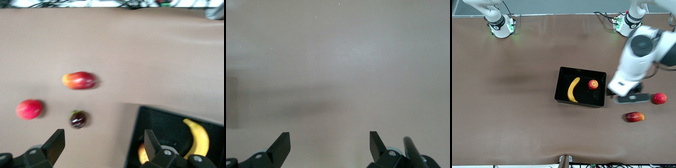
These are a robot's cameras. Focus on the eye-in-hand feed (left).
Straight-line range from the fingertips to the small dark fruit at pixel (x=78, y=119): 0.333 metres.
